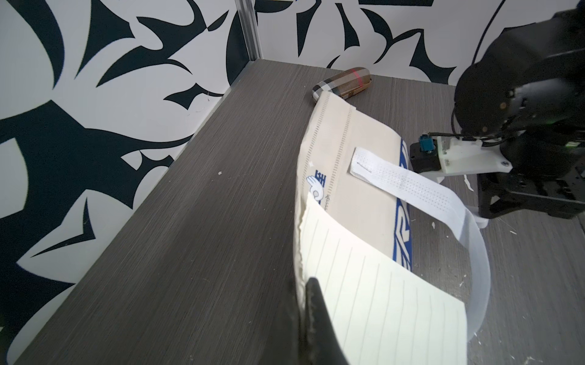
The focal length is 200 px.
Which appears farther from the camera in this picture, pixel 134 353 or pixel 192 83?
pixel 192 83

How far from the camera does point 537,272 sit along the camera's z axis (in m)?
0.282

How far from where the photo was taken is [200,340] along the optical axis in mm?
260

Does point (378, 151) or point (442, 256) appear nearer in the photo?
point (378, 151)

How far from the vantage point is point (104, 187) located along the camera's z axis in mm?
331

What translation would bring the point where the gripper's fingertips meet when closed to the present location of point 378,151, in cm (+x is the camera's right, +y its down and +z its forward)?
(8.8, -7.5, 13.0)

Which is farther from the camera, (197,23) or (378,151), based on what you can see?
(197,23)

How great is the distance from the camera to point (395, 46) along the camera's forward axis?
545mm

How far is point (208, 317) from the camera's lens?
274 mm

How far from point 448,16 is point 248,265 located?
25.79 inches

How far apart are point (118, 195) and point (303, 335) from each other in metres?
0.428

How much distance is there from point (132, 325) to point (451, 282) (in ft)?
1.430

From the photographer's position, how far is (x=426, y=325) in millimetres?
119

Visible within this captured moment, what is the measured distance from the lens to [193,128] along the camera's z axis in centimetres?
48.6

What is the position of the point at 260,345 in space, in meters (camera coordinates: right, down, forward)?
(-0.047, 0.199, 0.254)

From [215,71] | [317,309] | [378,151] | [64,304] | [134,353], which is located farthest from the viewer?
[215,71]

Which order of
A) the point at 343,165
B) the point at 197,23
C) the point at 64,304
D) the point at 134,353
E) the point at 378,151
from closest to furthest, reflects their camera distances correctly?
the point at 343,165 < the point at 378,151 < the point at 134,353 < the point at 64,304 < the point at 197,23

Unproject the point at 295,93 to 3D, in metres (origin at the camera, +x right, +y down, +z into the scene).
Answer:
(-0.007, -0.202, 0.538)

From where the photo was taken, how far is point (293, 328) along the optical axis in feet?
0.213

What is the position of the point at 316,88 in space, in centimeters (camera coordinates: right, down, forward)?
(4.3, -19.4, 48.4)

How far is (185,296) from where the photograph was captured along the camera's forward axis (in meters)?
0.290

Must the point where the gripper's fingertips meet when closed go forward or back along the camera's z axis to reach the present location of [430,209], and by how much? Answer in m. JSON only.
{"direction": "forward", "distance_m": 0.107}

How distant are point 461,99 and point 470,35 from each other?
0.488m

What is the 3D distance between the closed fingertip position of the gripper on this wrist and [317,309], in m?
0.031

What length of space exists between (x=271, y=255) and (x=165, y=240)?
180 millimetres

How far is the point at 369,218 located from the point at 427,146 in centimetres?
11.5

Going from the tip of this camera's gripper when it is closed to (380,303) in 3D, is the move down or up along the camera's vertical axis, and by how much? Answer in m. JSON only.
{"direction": "down", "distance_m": 0.017}
